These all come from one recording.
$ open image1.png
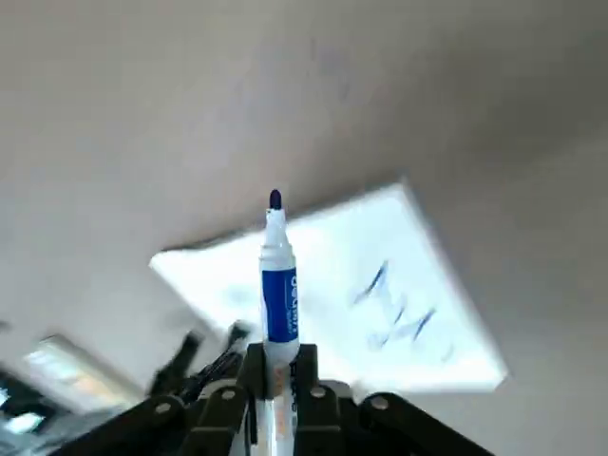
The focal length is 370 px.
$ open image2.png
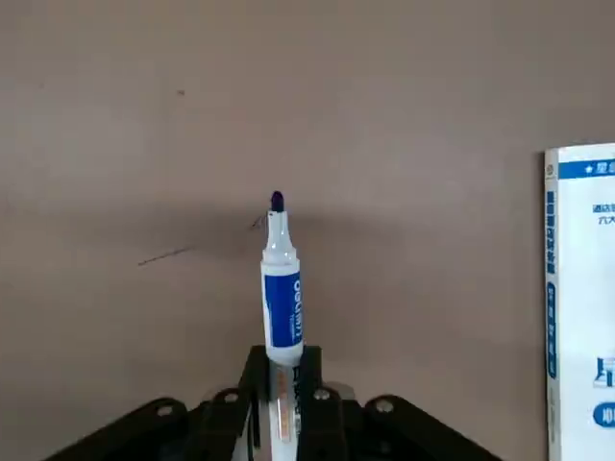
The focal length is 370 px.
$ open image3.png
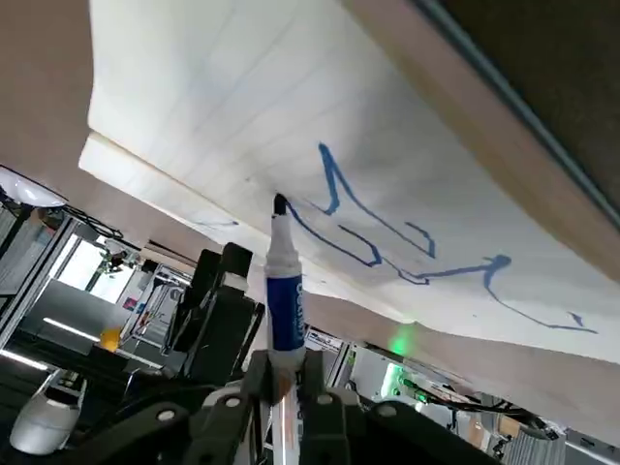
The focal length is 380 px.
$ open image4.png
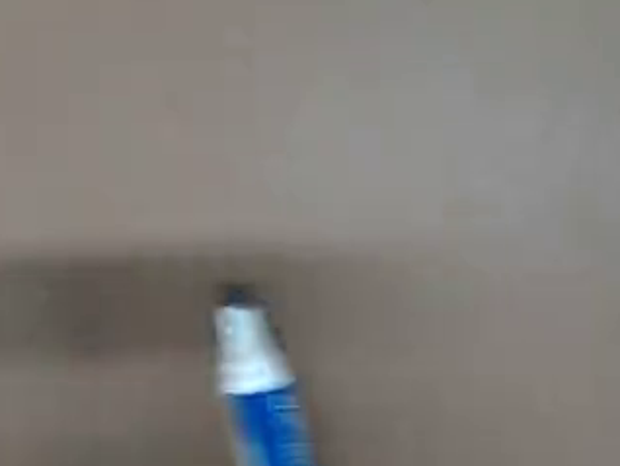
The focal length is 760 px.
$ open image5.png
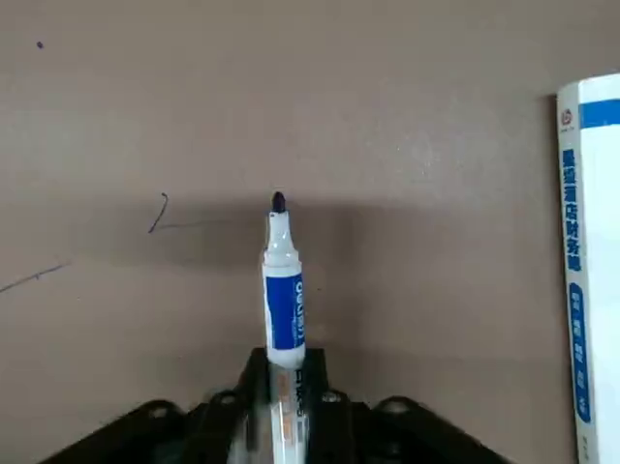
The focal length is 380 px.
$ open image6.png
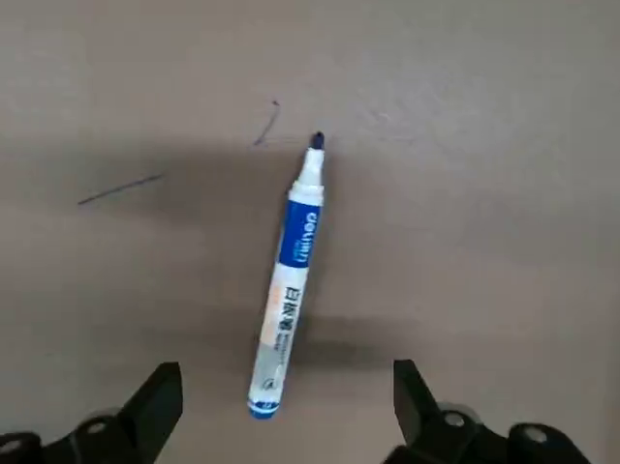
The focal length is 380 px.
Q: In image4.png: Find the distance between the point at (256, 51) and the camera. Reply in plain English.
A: Roughly 0.213 metres from the viewpoint.
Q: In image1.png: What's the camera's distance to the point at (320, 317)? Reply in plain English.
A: About 0.342 metres from the camera.
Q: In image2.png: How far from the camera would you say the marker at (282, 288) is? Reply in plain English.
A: It's about 0.135 metres away.
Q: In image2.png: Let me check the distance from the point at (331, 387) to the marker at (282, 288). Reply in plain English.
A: Around 0.038 metres, point to point.
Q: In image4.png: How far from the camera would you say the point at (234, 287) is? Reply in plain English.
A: Its depth is about 0.213 metres.
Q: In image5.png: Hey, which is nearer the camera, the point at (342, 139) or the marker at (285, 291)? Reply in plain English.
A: It looks like the marker at (285, 291) is nearer.
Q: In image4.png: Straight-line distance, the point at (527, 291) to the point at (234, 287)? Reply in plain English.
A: Somewhere around 0.079 metres.
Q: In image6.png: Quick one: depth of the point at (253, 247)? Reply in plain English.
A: It's roughly 0.175 metres from the lens.
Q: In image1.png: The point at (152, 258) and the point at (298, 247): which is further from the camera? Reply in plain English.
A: Looks like the point at (152, 258).
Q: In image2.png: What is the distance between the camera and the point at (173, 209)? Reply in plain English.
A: Depth: 0.253 metres.
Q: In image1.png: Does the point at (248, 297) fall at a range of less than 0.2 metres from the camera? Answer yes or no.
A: No.
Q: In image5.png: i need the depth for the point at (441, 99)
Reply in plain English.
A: The depth is 0.157 metres.
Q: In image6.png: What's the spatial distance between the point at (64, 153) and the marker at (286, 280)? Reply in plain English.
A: About 0.115 metres apart.
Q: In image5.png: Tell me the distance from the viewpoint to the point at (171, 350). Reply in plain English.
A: About 0.182 metres from the camera.
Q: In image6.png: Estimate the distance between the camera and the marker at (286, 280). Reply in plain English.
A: The camera is 0.165 metres from the marker at (286, 280).
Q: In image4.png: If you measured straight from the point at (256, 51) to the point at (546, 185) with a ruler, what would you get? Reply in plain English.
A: That's roughly 0.086 metres.
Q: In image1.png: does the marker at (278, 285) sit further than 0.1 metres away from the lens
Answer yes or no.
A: Yes.
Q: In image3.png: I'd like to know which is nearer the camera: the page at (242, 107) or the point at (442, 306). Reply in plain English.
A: the page at (242, 107)
